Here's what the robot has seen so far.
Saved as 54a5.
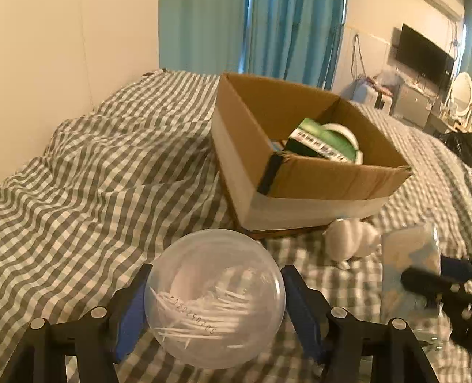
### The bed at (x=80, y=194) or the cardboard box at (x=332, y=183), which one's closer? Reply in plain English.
The cardboard box is nearer.

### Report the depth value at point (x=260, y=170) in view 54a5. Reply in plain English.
Point (x=260, y=170) in view 54a5 sits about 0.165m away.

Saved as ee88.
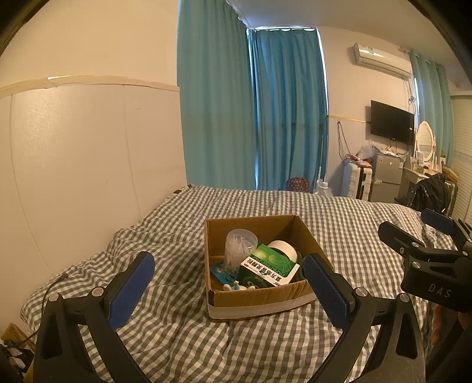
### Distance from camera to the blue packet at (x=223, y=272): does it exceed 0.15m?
yes

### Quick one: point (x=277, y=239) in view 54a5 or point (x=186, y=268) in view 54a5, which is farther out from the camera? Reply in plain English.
Point (x=277, y=239) in view 54a5 is the farther one.

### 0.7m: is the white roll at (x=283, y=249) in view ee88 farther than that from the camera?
no

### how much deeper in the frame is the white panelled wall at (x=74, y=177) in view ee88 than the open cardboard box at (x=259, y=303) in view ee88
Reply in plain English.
0.091m farther.

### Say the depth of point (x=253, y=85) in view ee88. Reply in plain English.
Somewhere near 1.945m.

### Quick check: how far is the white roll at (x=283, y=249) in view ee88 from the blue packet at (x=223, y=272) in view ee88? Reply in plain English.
Straight line: 0.135m.

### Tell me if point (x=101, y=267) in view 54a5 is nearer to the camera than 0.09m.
no

